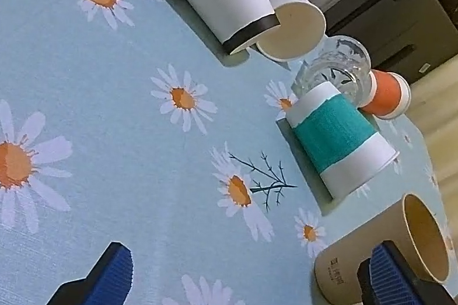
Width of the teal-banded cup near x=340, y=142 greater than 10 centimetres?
no

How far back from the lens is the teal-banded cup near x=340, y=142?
29.6 centimetres

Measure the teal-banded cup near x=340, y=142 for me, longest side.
9.4 centimetres

